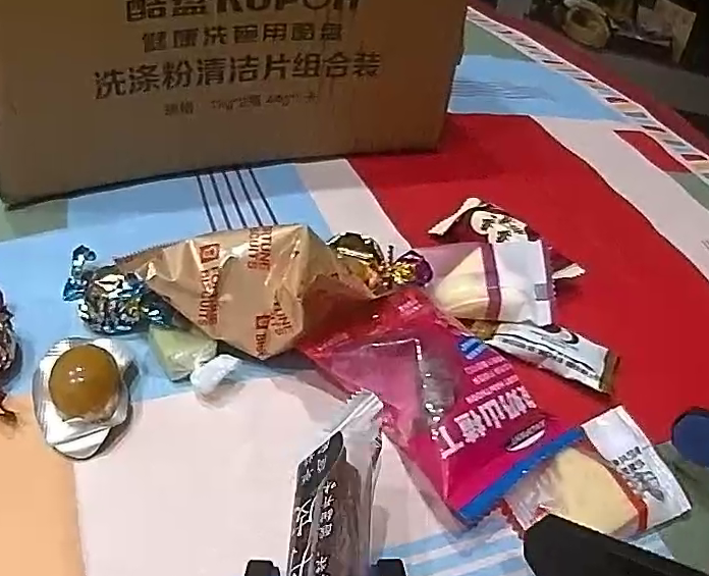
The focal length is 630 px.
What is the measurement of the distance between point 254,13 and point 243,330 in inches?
5.99

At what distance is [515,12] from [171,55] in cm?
271.3

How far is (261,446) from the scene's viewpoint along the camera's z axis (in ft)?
0.592

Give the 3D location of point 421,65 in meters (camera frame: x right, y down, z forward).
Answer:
(0.034, -0.115, 0.308)

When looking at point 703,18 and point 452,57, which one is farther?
point 703,18

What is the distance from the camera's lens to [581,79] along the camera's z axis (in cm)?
54.4

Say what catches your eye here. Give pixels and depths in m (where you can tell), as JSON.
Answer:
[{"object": "clear wrapper", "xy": [331, 574]}, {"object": "jelly cup", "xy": [82, 390], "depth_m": 0.174}, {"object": "brown cardboard box", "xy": [219, 34], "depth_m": 0.258}]

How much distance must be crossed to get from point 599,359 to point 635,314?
0.180 feet

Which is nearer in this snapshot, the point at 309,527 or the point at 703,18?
the point at 309,527

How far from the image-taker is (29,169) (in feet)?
0.854

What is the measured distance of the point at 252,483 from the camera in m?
0.170

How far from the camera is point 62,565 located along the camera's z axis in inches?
5.54

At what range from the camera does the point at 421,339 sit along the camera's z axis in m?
0.194

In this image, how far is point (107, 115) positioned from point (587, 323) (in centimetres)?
22.6

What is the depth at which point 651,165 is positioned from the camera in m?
0.405

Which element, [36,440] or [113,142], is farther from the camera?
[113,142]

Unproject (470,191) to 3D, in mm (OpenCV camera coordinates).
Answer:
(60, -52, 321)

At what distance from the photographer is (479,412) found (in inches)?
6.84
